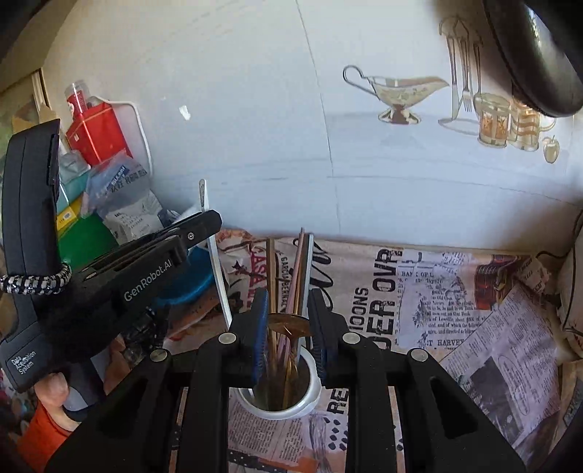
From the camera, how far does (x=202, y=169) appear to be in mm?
380

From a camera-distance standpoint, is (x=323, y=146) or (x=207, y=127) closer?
(x=323, y=146)

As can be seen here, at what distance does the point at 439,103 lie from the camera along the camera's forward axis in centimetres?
18.9

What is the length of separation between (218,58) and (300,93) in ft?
0.436

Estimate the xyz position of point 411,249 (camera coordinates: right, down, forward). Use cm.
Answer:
(20.5, 1.5, 32.4)

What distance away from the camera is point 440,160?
0.239 m

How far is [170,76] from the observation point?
25.9 cm

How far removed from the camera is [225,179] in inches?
15.04

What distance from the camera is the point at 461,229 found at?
11.39 inches

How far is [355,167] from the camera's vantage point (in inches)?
11.69

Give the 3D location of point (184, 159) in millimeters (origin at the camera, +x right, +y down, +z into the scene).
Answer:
(-188, -152, 375)

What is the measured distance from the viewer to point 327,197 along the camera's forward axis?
13.65 inches

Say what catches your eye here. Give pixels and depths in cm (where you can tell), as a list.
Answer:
- white cup [308,398]: 17.8 cm
- brown spoon [288,324]
- chopstick [215,255]

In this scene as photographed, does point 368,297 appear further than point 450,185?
Yes

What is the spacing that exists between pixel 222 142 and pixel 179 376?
13.55 inches

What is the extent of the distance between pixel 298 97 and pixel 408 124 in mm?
147

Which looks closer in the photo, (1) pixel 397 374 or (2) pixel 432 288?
(1) pixel 397 374

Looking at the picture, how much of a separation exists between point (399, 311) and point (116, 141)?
2.104ft
